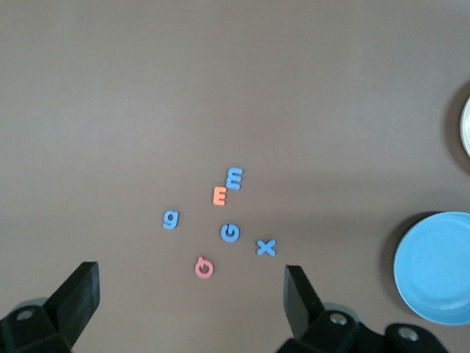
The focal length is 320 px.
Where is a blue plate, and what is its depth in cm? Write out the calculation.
Position in the image: (438, 267)
Edge pixels: (431, 215), (431, 321)
Size in the image = 321 - 215 = 106 px
True size ≈ 18.7 cm
Distance = focal length * true size / size in the image = 320 * 18.7 / 106 = 56.5 cm
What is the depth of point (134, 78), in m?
0.566
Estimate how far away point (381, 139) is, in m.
0.561
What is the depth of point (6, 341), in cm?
9.8
